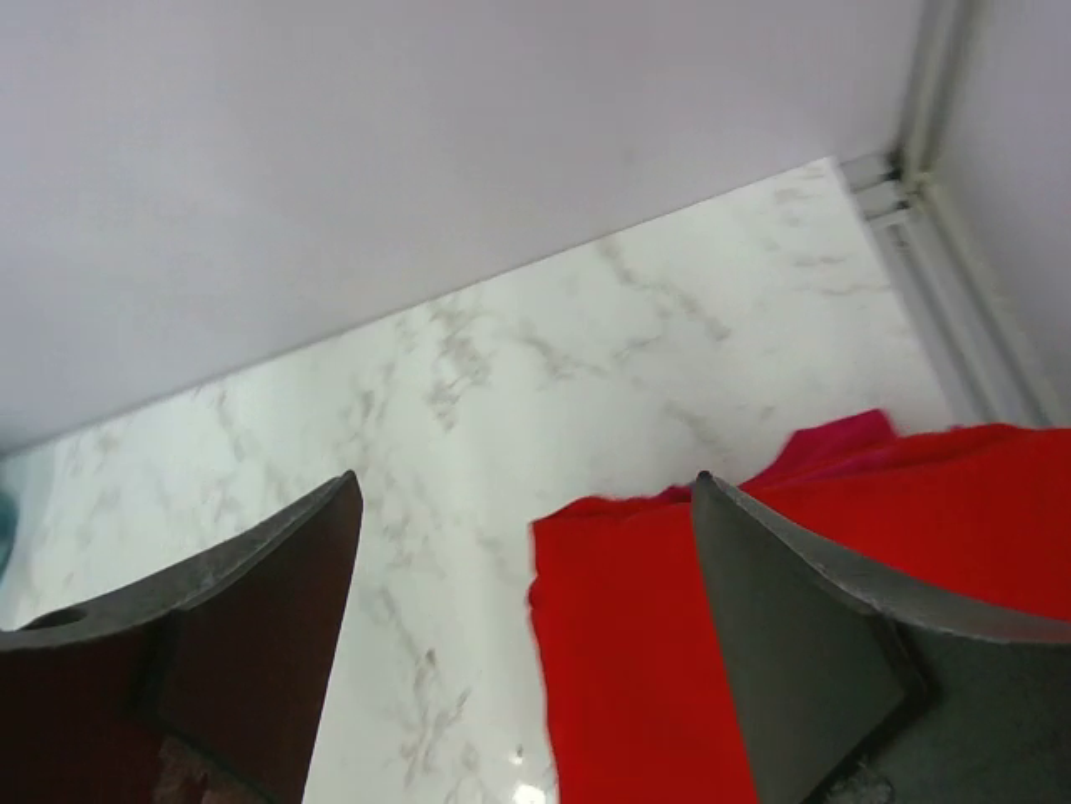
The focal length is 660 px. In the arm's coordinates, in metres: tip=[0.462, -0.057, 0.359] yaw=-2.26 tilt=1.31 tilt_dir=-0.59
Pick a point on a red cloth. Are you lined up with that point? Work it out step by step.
Red cloth: at (961, 510)
Spot straight below the gripper: (667, 603)
Gap right in the image ≈ 0.127 m
Gap up in the image ≈ 0.027 m
Image right, in the arm's axes = (cos(yaw), sin(yaw)) = (cos(-2.26), sin(-2.26)) = (-0.636, -0.772)
Image up, in the arm's axes = (-sin(yaw), cos(yaw)) = (0.772, -0.636)
Move = gap right × image right + gap up × image up = 0.127 × (-0.636, -0.772) + 0.027 × (0.772, -0.636) = (-0.060, -0.115) m
Goal = tip + move = (0.462, -0.057) + (-0.060, -0.115) = (0.402, -0.172) m
Distance to move = √((-0.060)² + (-0.115)²) = 0.130 m
Lined up (within 0.02 m)? 0.130 ≥ 0.02, so no
